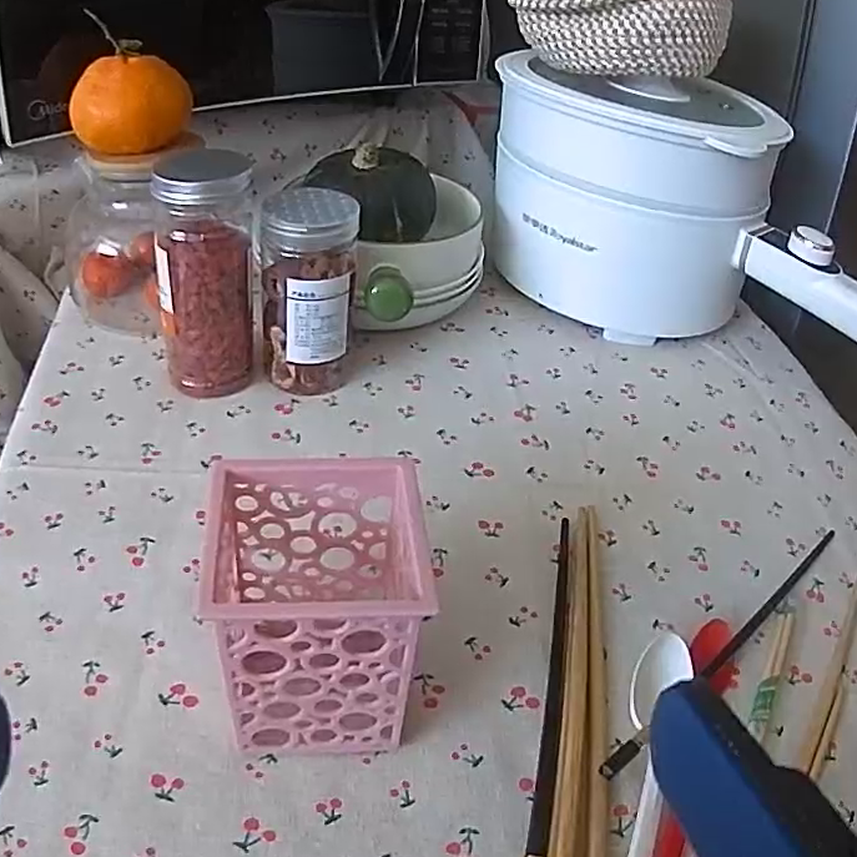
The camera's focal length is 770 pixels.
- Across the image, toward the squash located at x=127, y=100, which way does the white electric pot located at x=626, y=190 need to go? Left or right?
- left
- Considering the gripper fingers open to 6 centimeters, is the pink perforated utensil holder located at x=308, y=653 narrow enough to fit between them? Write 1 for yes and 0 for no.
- 0
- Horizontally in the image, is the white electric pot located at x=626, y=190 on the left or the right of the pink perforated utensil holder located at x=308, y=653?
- right
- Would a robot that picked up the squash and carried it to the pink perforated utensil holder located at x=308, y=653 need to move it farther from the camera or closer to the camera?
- closer
